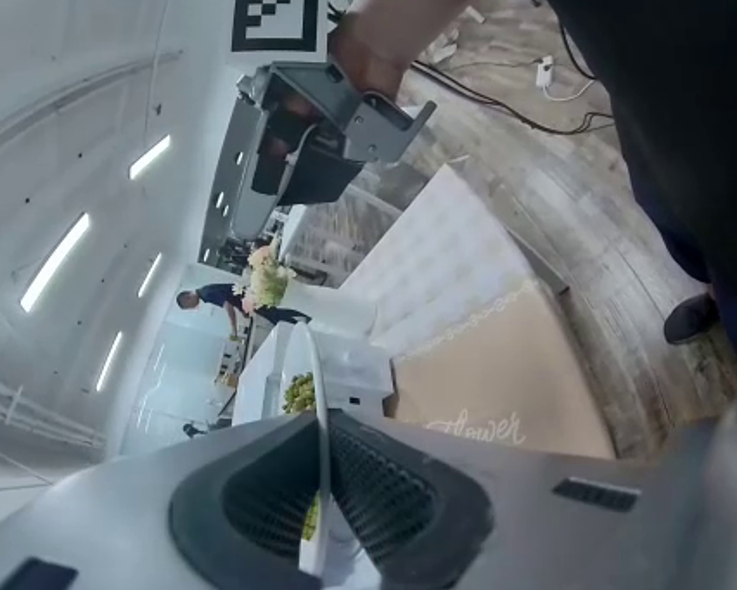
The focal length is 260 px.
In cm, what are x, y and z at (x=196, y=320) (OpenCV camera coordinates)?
(-357.7, 57.9, 469.6)

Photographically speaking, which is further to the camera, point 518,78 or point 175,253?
point 175,253

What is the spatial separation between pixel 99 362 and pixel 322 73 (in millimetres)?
5804

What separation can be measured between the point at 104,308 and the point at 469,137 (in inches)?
244.70

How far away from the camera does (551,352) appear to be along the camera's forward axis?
0.979 feet

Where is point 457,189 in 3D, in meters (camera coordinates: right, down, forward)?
(0.191, -0.217, 0.524)

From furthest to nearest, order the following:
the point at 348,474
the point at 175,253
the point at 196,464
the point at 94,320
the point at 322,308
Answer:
the point at 175,253, the point at 94,320, the point at 322,308, the point at 348,474, the point at 196,464

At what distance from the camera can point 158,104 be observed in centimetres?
272.6

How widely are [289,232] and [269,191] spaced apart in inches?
77.83

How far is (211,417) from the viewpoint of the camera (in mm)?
4125

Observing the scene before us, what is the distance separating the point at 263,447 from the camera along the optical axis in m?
0.07

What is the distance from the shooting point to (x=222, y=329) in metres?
4.92

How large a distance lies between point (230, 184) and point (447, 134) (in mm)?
4282

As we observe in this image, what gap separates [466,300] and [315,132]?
0.36 meters

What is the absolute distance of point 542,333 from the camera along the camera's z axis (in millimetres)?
316

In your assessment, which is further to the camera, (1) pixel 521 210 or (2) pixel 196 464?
(1) pixel 521 210

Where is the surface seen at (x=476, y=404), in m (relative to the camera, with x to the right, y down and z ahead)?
(0.160, 0.156, 0.363)

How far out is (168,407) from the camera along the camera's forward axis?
375.8cm

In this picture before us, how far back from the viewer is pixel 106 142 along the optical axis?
210.7 cm

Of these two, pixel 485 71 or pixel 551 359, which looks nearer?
pixel 551 359

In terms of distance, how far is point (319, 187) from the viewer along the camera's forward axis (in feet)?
0.72

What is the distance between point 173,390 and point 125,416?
3.429ft

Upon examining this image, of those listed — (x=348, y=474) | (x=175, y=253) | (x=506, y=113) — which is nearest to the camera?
(x=348, y=474)
